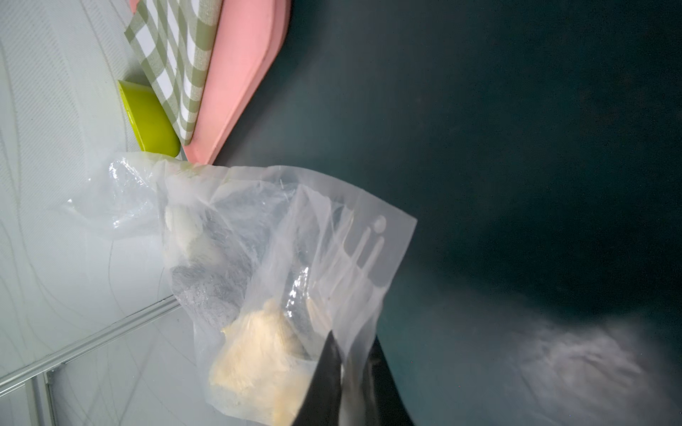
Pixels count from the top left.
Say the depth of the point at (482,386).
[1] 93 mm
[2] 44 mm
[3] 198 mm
[1]
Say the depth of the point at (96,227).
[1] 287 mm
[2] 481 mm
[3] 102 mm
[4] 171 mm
[2]
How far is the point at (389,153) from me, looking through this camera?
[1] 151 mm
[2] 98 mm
[2]
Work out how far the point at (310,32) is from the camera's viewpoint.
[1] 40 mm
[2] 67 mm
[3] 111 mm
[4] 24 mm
[3]
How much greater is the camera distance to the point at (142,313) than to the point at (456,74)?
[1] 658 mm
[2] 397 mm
[1]
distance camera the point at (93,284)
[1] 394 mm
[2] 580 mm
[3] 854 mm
[2]
